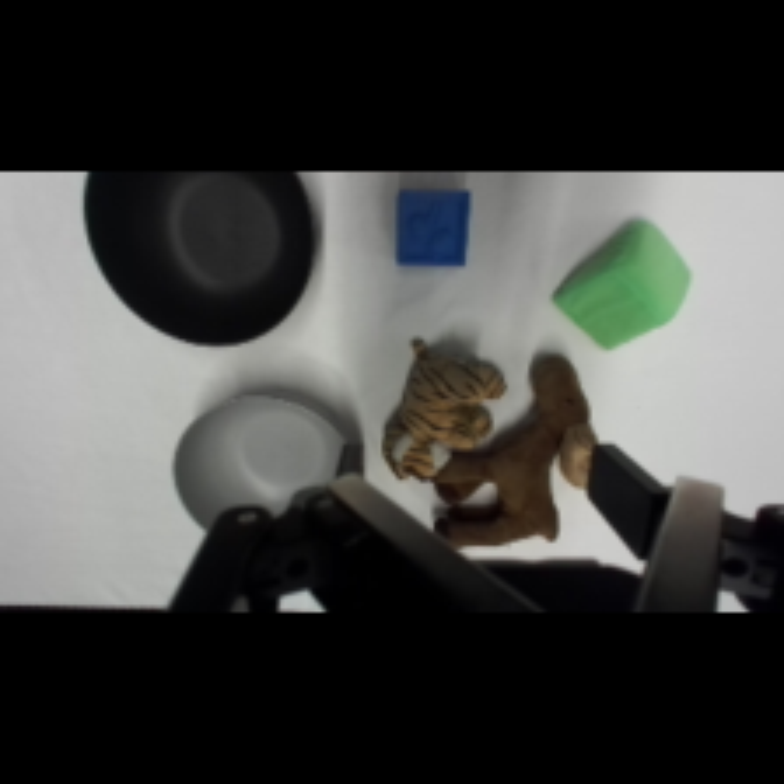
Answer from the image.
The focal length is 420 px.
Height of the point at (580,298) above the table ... 2 centimeters.
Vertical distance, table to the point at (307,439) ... 0 centimeters.
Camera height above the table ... 41 centimeters.
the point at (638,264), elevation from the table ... 4 centimeters.
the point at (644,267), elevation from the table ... 4 centimeters.
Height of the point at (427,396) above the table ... 4 centimeters.
